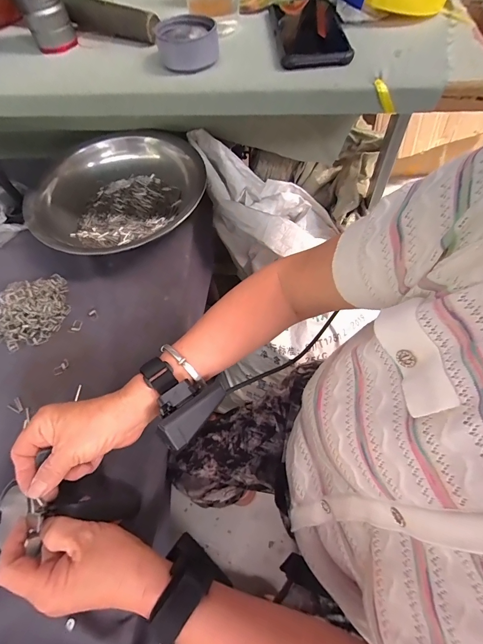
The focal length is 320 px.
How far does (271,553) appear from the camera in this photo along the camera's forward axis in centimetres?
69.4

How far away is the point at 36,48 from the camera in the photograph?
42.3 cm

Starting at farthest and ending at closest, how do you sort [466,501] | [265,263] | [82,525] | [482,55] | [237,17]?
[265,263] → [237,17] → [482,55] → [82,525] → [466,501]

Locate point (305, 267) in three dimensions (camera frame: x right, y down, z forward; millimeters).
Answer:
(68, -58, 341)

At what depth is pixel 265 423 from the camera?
44.1cm

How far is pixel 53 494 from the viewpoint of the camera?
296 millimetres

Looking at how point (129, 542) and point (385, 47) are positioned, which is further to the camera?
point (385, 47)

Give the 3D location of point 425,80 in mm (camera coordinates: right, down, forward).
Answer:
(188, -245, 325)

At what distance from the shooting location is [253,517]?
731 millimetres

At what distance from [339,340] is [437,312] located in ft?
1.503

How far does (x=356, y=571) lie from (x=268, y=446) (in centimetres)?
18.4

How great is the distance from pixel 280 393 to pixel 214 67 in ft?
1.365

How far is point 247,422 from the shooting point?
0.438 m

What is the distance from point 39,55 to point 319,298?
0.474m

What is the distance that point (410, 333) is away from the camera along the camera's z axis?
0.199 meters

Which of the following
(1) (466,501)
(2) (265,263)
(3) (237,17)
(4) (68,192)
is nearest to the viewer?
(1) (466,501)

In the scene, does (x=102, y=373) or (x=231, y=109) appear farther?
(x=102, y=373)

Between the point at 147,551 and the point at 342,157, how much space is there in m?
0.740

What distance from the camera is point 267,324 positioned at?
343 millimetres

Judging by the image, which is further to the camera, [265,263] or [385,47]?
[265,263]

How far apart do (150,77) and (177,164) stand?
0.462 feet

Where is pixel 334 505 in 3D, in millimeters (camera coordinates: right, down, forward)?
(83, 163, 280)

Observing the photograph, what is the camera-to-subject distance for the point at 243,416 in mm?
448
